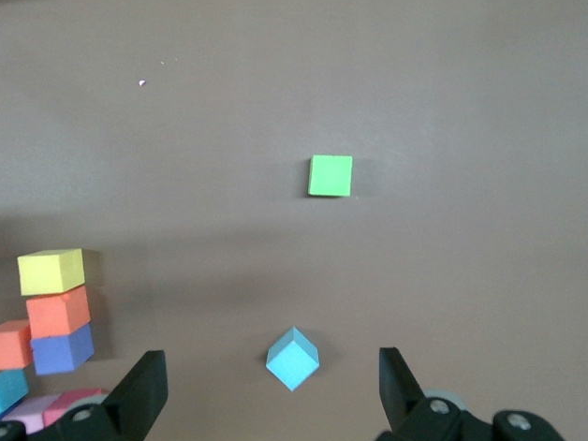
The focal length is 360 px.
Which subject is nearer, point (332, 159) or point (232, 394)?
point (332, 159)

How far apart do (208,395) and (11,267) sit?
1.303 feet

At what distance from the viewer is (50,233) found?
0.603 meters

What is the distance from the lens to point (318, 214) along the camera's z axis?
600 millimetres

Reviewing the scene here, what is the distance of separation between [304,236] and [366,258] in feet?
0.362

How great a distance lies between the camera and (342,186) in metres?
0.537

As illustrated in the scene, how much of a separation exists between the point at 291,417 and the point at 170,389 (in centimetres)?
21.7

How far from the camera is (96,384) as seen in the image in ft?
2.062

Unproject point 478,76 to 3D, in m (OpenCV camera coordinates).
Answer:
(0.299, -0.233, 0.578)

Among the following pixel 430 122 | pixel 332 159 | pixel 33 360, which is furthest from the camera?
pixel 33 360

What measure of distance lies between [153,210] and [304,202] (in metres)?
0.251

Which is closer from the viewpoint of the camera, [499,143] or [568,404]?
[499,143]

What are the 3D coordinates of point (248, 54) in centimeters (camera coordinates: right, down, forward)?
(-7.2, -26.4, 57.6)

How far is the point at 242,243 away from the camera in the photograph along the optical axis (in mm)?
605

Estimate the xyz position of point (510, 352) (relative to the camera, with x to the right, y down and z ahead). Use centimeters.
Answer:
(37.8, 23.0, 62.1)

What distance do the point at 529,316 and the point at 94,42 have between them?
852mm

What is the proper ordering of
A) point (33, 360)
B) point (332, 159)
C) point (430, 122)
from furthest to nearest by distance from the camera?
point (33, 360) > point (430, 122) > point (332, 159)

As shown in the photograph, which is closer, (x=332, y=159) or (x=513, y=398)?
(x=332, y=159)

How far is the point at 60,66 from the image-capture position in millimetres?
578

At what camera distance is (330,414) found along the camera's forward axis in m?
0.632

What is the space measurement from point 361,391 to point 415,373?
0.099 metres

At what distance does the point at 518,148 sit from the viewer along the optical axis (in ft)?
1.929

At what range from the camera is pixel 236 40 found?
574 millimetres
